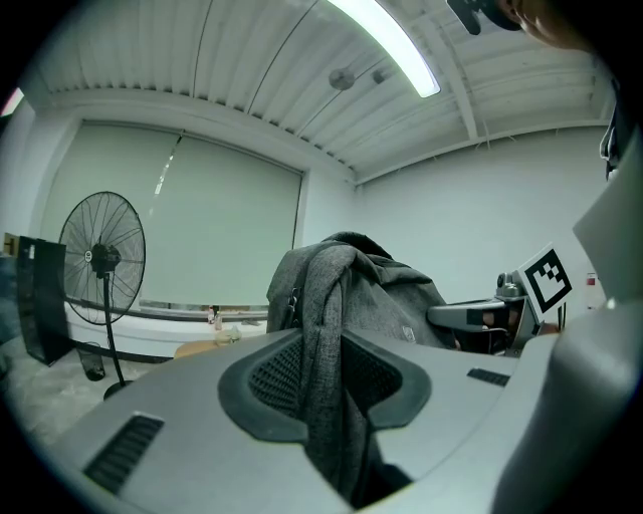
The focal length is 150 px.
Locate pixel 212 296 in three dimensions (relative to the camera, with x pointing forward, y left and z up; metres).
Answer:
(1.647, 1.395, -0.513)

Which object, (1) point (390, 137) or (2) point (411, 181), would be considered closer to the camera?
(1) point (390, 137)

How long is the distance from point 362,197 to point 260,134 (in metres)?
2.290

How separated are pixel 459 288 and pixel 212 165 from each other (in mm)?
3851

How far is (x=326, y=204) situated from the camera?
2.617 meters

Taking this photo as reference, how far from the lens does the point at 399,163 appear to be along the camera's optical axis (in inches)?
90.09

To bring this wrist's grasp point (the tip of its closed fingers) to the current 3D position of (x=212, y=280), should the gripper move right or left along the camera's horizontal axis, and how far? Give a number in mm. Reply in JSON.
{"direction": "left", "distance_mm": 1400}

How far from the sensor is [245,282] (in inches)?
76.19

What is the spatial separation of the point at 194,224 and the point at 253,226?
2.579ft

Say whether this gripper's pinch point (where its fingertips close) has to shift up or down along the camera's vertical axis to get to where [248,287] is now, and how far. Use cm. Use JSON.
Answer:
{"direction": "down", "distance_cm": 38.2}

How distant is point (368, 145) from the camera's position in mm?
2232

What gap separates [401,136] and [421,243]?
178.8 cm

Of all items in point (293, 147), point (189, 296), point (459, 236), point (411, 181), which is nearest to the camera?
point (189, 296)

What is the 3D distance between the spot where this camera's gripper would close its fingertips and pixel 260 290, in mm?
2196

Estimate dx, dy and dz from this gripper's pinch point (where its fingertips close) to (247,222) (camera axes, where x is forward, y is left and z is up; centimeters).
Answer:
(187.5, 106.3, 53.2)

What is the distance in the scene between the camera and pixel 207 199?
1.633 meters

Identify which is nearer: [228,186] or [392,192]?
[228,186]

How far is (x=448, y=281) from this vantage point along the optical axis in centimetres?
182.1

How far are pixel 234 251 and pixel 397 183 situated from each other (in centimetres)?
300.2

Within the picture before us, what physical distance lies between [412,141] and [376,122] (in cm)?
73.3

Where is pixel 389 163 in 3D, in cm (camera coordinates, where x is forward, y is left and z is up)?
(244.2, -124.0, 174.1)

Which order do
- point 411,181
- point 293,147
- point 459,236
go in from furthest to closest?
point 411,181
point 293,147
point 459,236

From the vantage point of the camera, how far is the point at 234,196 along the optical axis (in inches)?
73.28

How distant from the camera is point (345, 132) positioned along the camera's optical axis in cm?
200.2

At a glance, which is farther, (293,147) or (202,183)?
(293,147)

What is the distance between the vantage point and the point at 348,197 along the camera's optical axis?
9.925 feet

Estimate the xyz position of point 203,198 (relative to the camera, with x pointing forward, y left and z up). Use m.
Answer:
(1.598, 1.539, 0.752)
